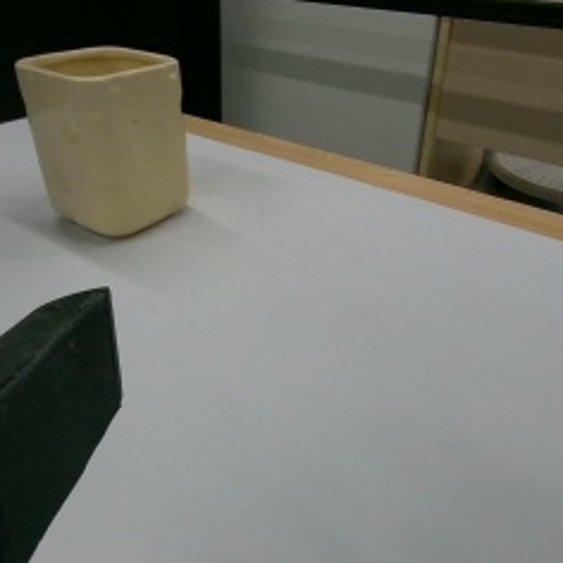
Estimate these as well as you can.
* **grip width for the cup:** 99 mm
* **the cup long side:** 138 mm
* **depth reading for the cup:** 313 mm
